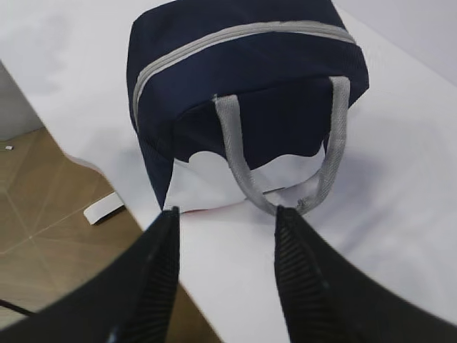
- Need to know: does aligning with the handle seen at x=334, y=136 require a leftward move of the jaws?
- no
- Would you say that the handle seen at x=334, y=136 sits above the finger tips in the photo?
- Yes.
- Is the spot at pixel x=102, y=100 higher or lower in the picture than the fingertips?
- The spot at pixel x=102, y=100 is higher in the picture.
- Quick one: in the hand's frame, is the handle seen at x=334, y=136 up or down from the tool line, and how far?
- The gripper should go 40 millimetres down.
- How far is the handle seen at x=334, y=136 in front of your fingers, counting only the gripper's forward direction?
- Close to 194 millimetres.
